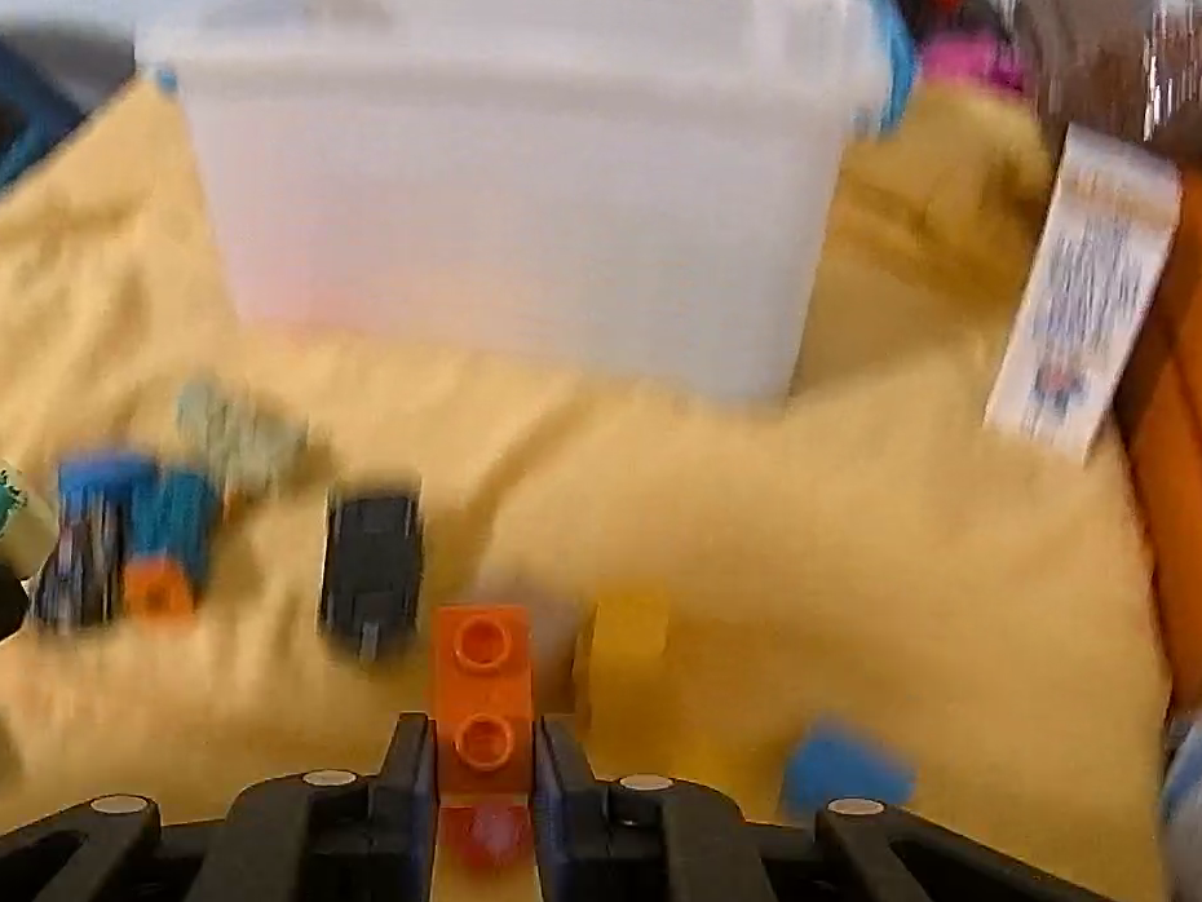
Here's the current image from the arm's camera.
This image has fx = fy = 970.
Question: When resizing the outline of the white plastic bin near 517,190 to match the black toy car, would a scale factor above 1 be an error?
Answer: yes

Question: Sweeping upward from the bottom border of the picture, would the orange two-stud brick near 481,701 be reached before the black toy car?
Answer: yes

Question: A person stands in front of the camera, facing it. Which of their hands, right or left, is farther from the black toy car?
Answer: left

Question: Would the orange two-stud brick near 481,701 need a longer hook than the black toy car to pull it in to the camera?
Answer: no

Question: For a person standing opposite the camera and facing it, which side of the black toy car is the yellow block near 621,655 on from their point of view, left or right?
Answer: left

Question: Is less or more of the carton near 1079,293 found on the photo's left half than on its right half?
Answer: less

